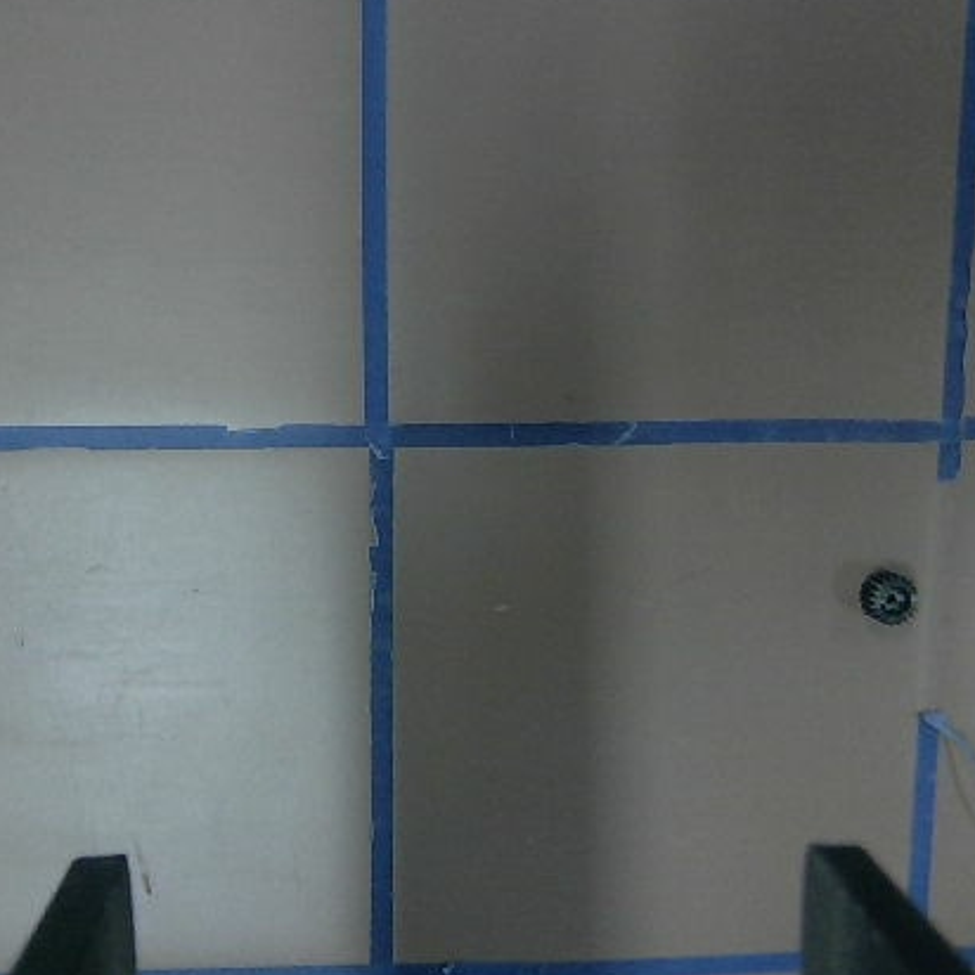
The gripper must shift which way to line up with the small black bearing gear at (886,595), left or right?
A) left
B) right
B

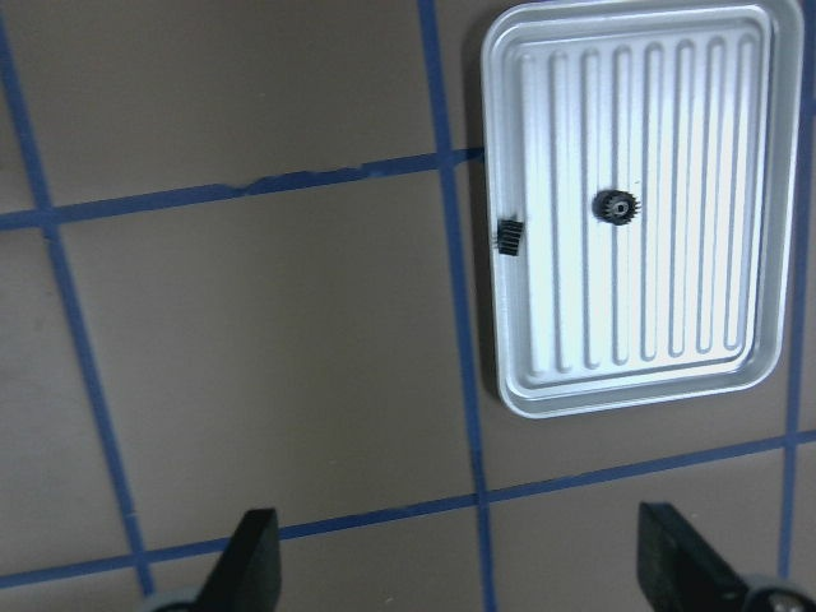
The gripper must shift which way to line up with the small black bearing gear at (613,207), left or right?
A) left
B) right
B

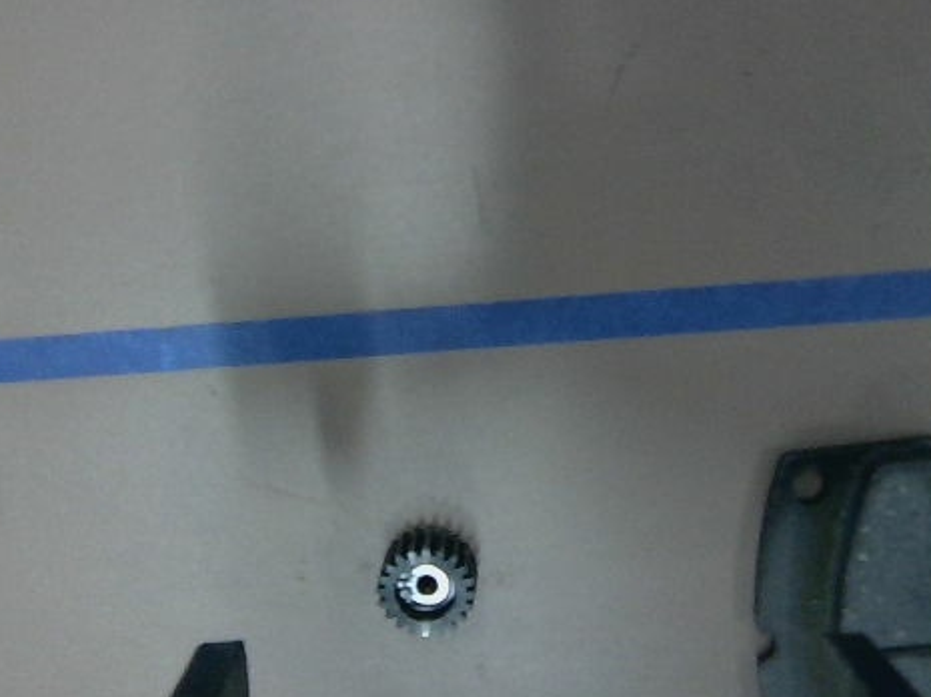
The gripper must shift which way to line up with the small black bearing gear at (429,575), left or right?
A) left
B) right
A

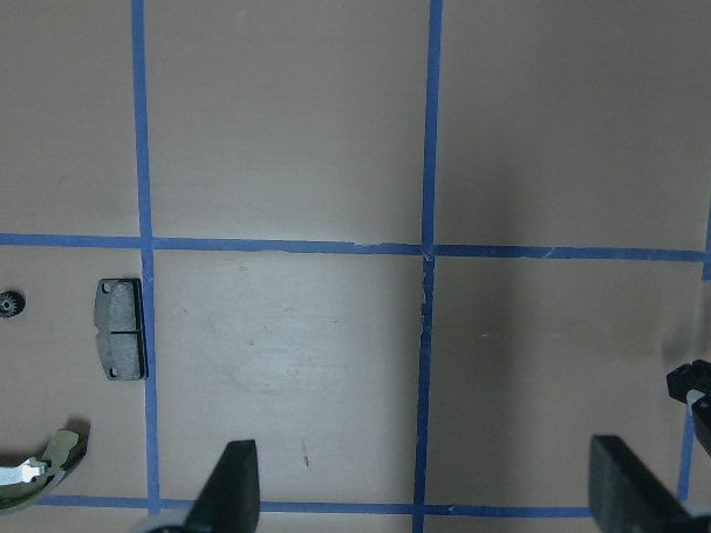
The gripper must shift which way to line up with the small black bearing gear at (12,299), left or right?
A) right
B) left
B

